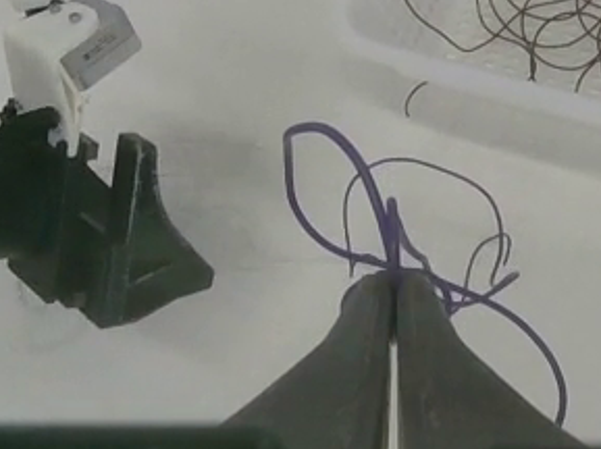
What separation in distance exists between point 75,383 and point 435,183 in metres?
0.292

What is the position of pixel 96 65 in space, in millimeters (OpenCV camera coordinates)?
(-98, -77, 406)

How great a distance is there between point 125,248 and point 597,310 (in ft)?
0.948

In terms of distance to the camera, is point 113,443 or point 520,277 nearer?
point 113,443

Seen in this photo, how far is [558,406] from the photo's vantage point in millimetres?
485

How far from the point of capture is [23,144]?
41.1cm

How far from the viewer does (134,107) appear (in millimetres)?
678

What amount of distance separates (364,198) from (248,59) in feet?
0.541

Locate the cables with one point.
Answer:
(290,142)

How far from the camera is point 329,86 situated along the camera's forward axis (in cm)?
62.5

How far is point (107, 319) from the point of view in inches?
16.85

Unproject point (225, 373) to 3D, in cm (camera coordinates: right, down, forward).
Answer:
(-4.9, 10.1, 56.5)

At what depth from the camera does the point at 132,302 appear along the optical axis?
0.446 metres

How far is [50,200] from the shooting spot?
41.4cm

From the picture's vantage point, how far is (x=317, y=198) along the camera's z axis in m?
0.592

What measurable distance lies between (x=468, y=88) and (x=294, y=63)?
0.677 feet

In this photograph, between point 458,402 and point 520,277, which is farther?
point 520,277

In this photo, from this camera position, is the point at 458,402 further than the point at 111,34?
No
